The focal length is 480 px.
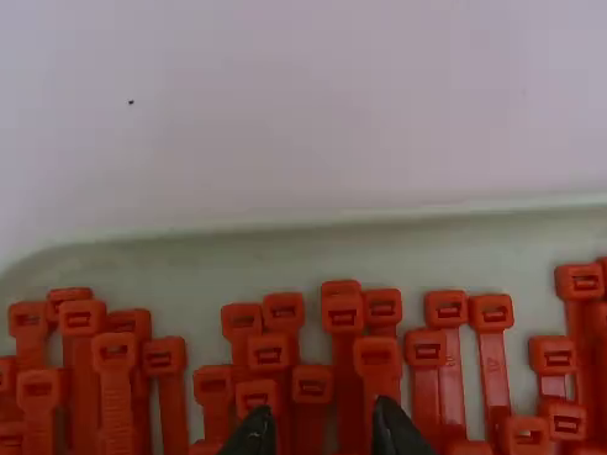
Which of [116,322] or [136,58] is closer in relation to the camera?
[116,322]

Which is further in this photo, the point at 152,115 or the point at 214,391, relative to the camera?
the point at 152,115

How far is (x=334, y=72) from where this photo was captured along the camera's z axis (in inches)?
5.14

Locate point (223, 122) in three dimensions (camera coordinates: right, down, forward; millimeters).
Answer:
(-21, -28, 131)

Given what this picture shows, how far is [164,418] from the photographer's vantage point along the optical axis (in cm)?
11.2

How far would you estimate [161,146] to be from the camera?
13.2 centimetres

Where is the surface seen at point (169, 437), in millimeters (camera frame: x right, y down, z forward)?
(-31, 49, 111)

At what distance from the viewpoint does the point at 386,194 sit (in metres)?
0.122

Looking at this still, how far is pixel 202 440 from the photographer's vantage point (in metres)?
0.108

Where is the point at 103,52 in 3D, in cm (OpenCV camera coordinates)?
(-5.6, -4.9, 14.0)

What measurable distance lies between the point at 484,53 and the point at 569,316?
0.232 ft

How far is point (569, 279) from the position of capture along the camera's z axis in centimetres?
10.7

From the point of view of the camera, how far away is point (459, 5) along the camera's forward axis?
0.430 ft

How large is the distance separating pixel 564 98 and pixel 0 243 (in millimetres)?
153

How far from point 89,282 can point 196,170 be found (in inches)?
1.53

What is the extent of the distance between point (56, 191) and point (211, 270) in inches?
1.97

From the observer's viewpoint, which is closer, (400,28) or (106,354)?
(106,354)

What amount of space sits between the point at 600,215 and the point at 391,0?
0.257ft

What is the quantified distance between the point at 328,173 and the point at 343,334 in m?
0.042

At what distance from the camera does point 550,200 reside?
110mm

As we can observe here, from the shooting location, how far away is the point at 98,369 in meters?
0.108
